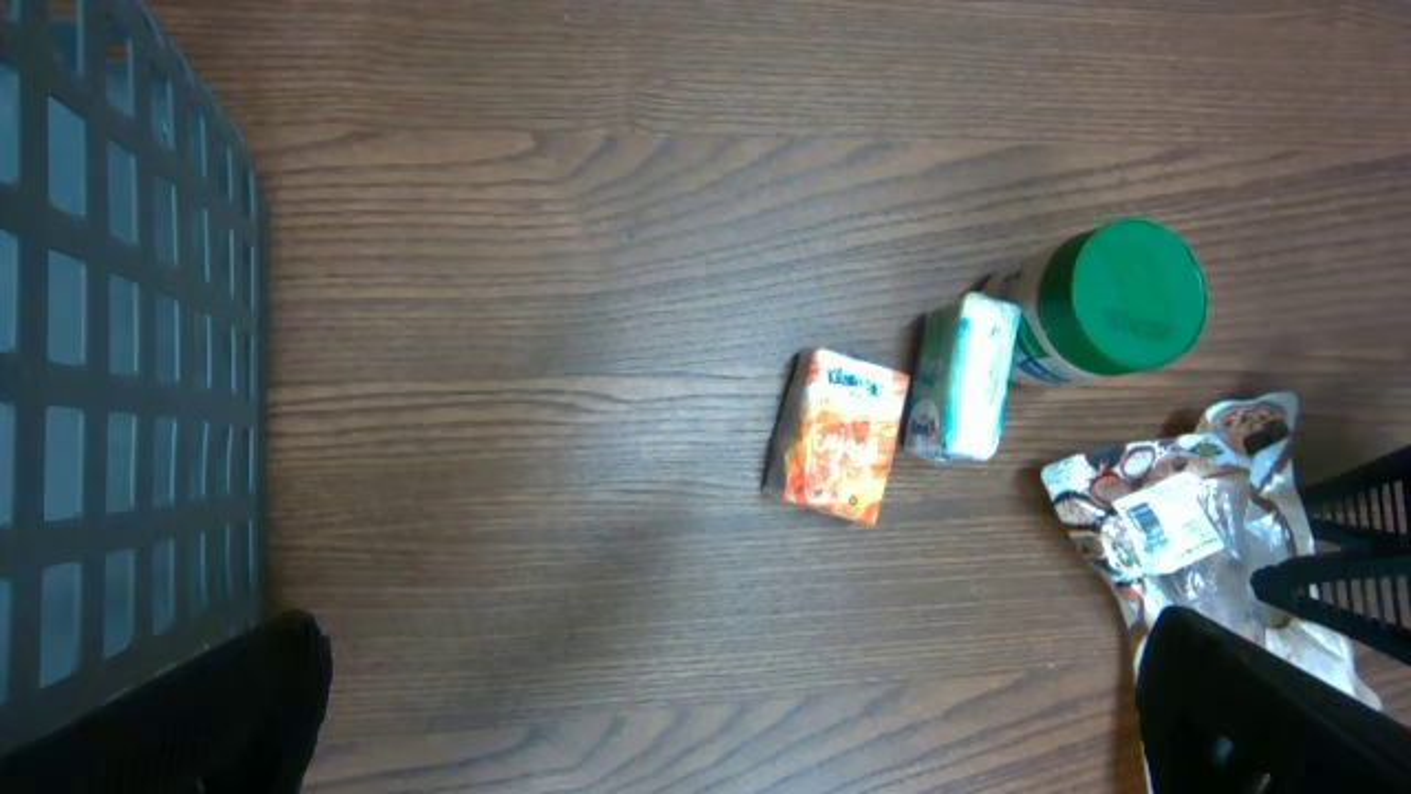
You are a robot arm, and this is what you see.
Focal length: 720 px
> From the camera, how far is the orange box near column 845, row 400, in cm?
33.7 centimetres
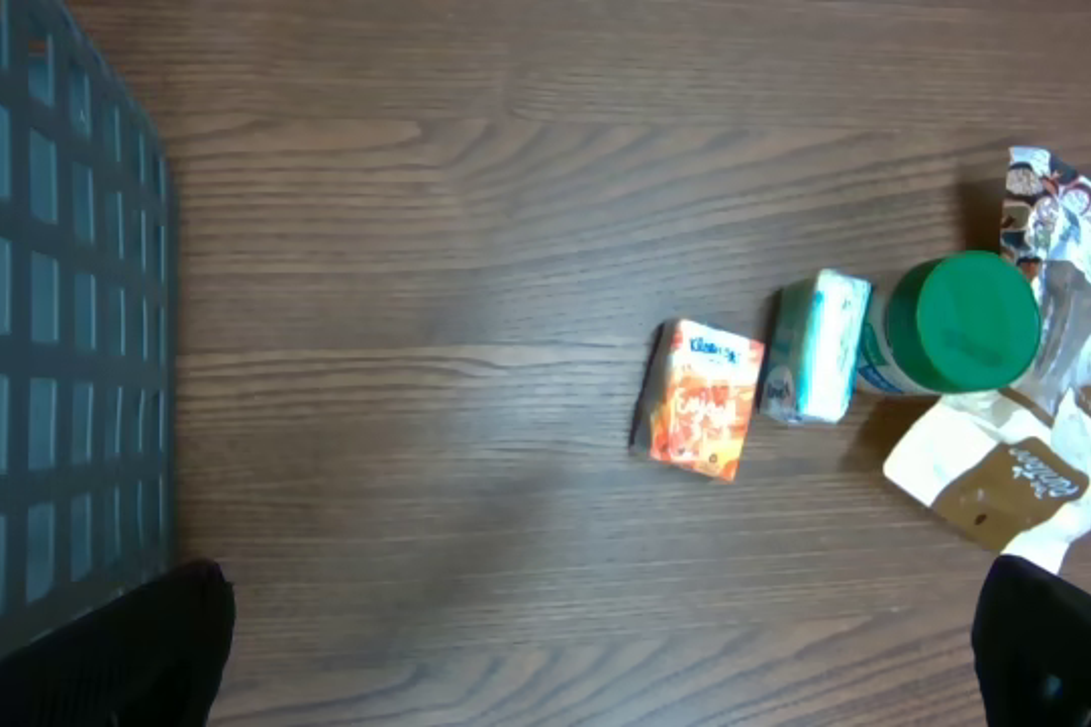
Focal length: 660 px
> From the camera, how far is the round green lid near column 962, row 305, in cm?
30.0 centimetres
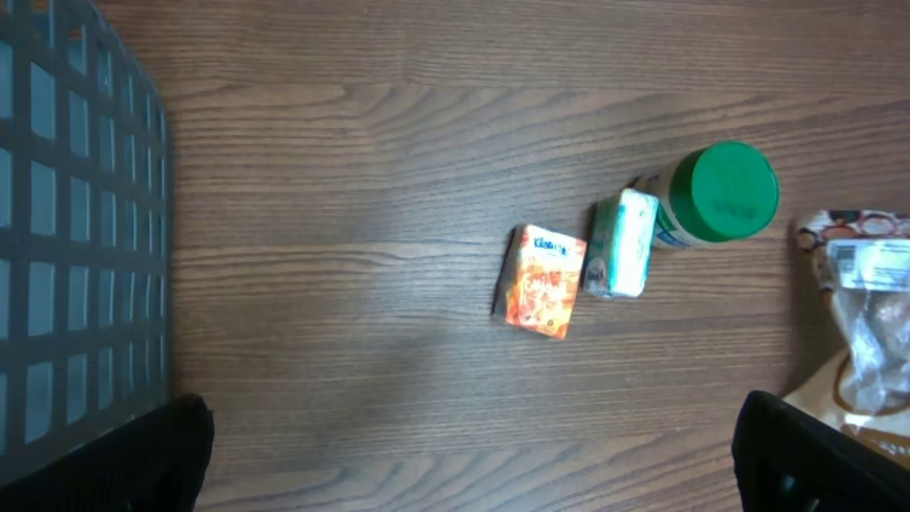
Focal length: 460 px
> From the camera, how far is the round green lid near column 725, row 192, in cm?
30.1 centimetres
